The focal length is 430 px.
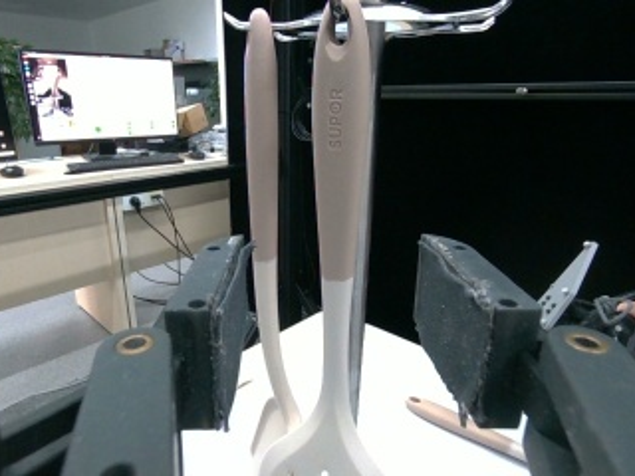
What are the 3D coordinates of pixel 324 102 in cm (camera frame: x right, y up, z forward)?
(0.3, 5.4, 17.0)

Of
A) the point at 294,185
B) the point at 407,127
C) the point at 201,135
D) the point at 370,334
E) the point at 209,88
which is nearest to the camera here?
the point at 370,334

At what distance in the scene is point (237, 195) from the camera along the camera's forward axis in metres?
1.619

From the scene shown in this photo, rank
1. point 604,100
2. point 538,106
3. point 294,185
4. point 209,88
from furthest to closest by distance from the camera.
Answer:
point 209,88 → point 294,185 → point 538,106 → point 604,100

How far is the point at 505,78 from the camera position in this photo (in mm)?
1139

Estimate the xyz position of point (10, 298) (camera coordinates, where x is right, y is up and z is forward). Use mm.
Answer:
(-1073, -212, 1447)

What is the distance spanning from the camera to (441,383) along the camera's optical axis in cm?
57.2

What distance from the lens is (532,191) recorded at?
1155 millimetres

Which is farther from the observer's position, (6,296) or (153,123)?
(153,123)

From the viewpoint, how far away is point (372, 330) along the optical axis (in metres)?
0.699

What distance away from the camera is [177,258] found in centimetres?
190.8

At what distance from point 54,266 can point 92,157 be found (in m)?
0.570

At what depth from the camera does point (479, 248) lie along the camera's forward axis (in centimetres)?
128.8

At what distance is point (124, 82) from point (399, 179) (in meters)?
1.298

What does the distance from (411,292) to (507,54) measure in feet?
2.529

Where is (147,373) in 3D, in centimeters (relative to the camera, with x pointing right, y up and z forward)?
(-2.5, -2.0, 6.2)

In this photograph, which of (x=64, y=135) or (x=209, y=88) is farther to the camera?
(x=209, y=88)

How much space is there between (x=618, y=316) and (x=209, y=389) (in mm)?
403

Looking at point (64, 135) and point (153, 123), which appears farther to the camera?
point (153, 123)

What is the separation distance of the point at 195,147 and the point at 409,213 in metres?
1.181

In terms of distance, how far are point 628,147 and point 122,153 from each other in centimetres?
188.9

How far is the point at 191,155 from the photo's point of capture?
197.6 centimetres

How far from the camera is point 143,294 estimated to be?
2.278 meters
